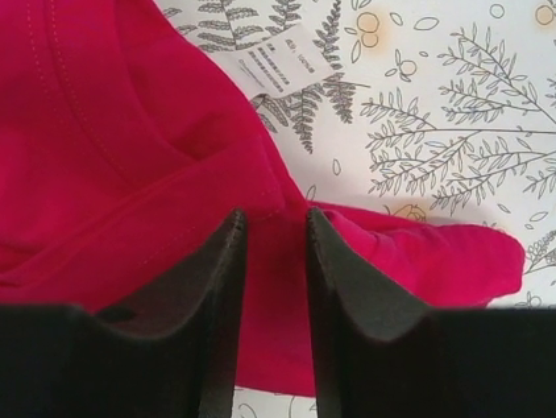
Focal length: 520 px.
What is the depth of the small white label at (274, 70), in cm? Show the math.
Actual span ≈ 2.1 cm
Edges: (265, 41), (283, 95)
Apparent span = √((283 − 265)² + (95 − 41)²) = 57 px
Distance = focal length × actual span / apparent span = 520 × 2.1 / 57 = 19.2 cm
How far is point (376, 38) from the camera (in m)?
0.202
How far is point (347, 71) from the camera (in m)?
0.201
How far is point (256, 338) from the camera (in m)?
0.171
